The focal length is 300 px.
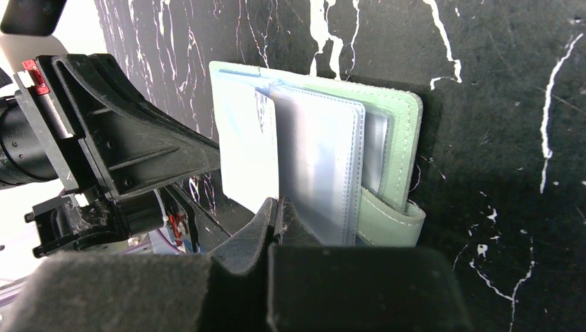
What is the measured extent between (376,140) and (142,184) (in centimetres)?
18.0

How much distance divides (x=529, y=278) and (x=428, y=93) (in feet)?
0.215

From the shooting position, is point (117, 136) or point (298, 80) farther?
point (117, 136)

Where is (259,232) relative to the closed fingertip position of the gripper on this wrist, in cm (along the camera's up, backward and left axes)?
(-0.3, 5.3, 0.3)

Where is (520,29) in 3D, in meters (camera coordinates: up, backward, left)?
(0.037, -0.078, -0.059)

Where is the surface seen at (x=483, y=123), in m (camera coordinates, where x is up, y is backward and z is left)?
(0.014, -0.090, -0.058)

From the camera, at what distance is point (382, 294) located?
0.101 feet

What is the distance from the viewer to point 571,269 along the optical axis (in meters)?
0.082

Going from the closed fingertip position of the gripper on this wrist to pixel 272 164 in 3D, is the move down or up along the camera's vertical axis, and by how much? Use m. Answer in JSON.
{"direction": "up", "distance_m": 0.020}

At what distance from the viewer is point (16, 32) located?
18.5 cm

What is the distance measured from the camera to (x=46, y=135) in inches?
7.39

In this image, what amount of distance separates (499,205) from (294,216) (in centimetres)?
6.7

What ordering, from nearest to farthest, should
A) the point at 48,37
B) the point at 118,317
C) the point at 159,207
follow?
the point at 118,317
the point at 48,37
the point at 159,207

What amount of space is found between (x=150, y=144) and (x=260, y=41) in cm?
11.1

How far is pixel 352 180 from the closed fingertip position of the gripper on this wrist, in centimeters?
4.3

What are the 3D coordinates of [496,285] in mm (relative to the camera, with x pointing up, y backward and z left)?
(-39, -99, -68)

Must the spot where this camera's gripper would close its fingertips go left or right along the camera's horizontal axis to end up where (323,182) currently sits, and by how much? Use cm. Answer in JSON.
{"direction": "right", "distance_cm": 2.1}

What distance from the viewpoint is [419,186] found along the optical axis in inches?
4.43

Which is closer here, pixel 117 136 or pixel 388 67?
pixel 388 67

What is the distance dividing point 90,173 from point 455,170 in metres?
0.225

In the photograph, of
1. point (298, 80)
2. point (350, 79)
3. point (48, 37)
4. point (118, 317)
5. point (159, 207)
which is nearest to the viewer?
point (118, 317)

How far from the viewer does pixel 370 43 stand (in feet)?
0.371

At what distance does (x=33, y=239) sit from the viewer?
34.7cm

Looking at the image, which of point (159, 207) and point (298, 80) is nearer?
point (298, 80)

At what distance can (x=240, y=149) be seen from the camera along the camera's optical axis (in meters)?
0.194

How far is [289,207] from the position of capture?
4.94 inches

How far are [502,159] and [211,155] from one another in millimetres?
181
